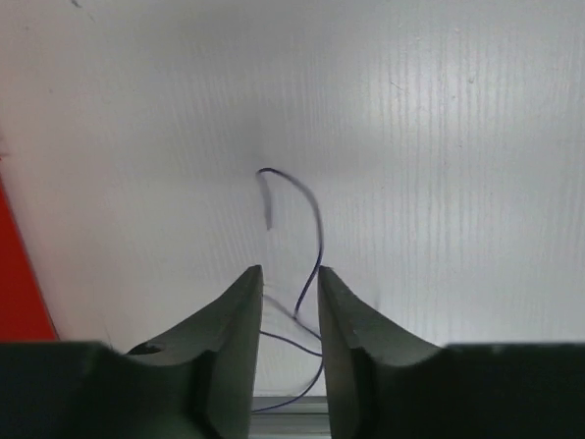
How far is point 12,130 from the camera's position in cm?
23.7

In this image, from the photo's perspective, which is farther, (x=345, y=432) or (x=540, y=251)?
(x=540, y=251)

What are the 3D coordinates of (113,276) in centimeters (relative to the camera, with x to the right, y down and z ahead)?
(-13.2, 4.2, 26.8)

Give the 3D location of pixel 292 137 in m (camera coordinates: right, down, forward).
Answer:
(-0.002, -0.047, 0.220)

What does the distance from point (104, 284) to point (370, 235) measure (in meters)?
0.194

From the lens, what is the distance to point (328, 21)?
0.648 feet

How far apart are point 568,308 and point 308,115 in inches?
8.00

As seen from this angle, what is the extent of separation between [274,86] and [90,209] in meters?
0.149

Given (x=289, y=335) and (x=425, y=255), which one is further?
(x=289, y=335)

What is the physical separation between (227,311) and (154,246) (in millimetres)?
181

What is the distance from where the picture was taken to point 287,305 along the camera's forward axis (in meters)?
0.260

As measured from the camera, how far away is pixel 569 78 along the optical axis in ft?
0.630

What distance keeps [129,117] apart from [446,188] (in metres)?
0.193

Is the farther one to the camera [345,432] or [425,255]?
[425,255]

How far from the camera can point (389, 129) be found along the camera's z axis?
0.212 metres

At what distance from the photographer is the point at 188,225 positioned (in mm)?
247

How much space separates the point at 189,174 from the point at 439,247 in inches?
6.35

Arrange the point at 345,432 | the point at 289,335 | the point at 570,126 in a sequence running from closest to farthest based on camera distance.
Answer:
the point at 345,432
the point at 570,126
the point at 289,335

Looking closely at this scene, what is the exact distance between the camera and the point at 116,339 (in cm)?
28.9

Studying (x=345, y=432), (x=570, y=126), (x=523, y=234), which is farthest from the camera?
(x=523, y=234)

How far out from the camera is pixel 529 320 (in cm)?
24.1

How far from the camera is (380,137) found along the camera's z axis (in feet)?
0.702

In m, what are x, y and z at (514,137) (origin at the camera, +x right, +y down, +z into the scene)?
(0.120, -0.044, 0.205)
